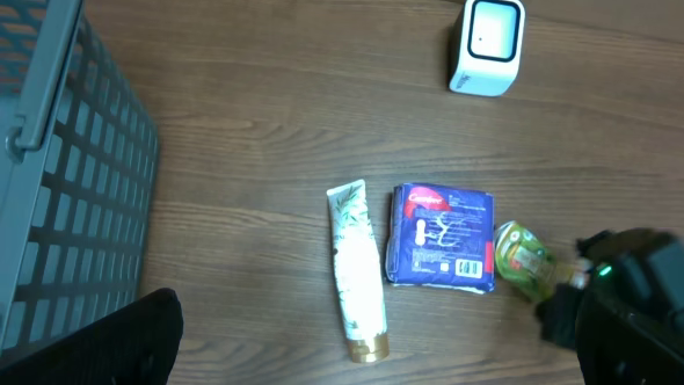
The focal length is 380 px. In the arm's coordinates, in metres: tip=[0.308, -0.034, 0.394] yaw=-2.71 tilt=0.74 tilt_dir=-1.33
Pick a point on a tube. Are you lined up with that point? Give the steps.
Tube: at (356, 262)
Spot straight below the gripper: (317, 286)
Offset right in the image: about 0.042 m
Offset up in the image: about 0.029 m
Image right, in the arm's axes = (cos(yaw), sin(yaw)) = (cos(-2.71), sin(-2.71)) = (-0.908, -0.418)
Image up, in the arm's axes = (-sin(yaw), cos(yaw)) = (0.418, -0.908)
Move = offset right * image right + offset up * image up = 0.042 * (-0.908, -0.418) + 0.029 * (0.418, -0.908) = (-0.026, -0.044) m
New position = tip + move = (0.308, -0.034) + (-0.026, -0.044) = (0.282, -0.078) m
Length of the move = sqrt((-0.026)^2 + (-0.044)^2) = 0.051 m
Lined up (within 0.02 m)? 0.051 >= 0.02, so no
